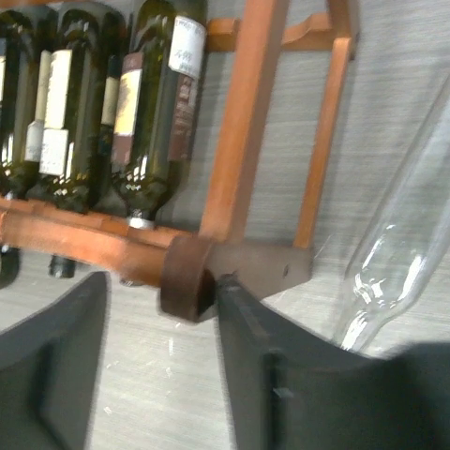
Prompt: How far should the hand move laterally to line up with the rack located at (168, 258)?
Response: Best guess: 0.3 cm right.

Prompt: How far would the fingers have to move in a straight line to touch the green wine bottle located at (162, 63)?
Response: Roughly 27.0 cm.

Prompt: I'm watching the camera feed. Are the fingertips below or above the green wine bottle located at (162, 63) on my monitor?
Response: In the photo, the fingertips are below the green wine bottle located at (162, 63).

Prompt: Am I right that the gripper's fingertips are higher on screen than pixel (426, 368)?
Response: Yes.

